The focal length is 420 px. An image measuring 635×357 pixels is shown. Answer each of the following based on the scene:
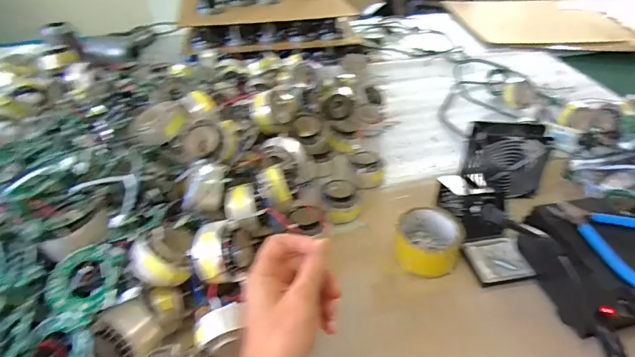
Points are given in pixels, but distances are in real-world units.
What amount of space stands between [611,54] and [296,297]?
1.44 m

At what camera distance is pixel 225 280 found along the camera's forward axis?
45.3cm

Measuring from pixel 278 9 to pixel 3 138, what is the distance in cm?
69.7

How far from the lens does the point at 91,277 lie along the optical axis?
1.453 feet

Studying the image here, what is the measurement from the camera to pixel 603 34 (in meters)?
1.32

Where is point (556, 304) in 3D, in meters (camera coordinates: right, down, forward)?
(0.287, 0.150, 0.484)

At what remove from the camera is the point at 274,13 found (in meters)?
1.12

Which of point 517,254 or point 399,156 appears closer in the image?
point 517,254

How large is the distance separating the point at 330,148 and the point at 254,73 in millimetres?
287

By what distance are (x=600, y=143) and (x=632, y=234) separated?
24.6 cm

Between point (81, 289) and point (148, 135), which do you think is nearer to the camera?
point (81, 289)

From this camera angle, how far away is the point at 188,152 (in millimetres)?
563

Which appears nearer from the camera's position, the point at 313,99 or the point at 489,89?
the point at 313,99

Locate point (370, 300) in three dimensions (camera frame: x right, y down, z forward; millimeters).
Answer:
(67, 148, 516)

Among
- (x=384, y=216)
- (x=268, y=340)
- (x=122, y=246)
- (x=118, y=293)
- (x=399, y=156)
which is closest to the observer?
(x=268, y=340)

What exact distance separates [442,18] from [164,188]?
47.52 inches

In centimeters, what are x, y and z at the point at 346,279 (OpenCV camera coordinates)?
(3.7, 12.4, 52.2)

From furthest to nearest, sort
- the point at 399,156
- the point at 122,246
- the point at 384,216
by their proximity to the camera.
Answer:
the point at 399,156 > the point at 384,216 > the point at 122,246

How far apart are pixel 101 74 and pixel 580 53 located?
1387 millimetres

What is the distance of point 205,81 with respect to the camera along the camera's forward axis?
79.9 cm

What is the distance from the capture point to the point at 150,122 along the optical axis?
58.9cm

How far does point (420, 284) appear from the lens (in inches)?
20.96

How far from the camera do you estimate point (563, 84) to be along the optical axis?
3.150ft
